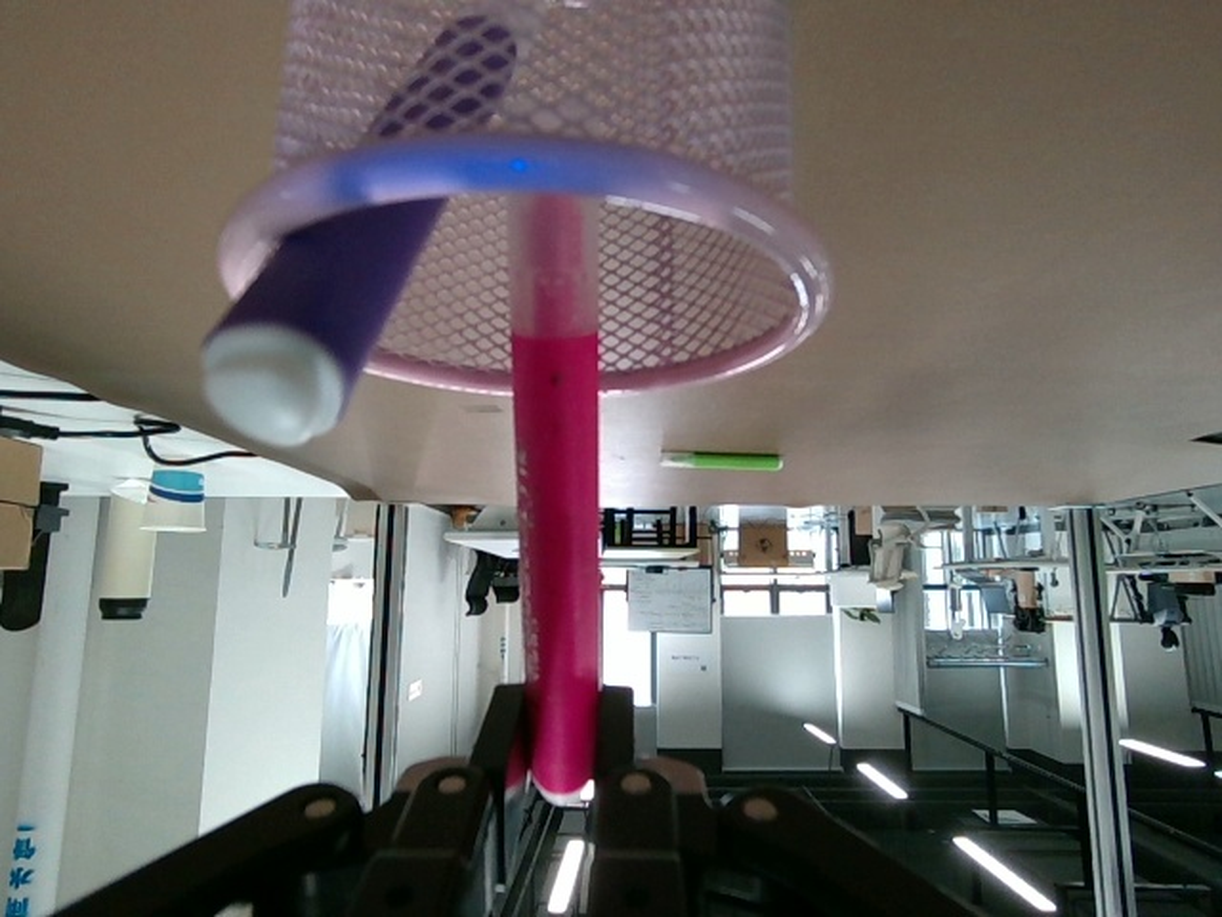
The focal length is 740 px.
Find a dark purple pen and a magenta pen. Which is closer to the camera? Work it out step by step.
Dark purple pen: pixel (342, 285), depth ≈ 8.3 cm
Magenta pen: pixel (558, 509), depth ≈ 12.9 cm
Depths: 8.3 < 12.9
Closer: dark purple pen
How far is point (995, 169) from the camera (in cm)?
25.0
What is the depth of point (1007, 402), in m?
0.57
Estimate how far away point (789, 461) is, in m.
0.84
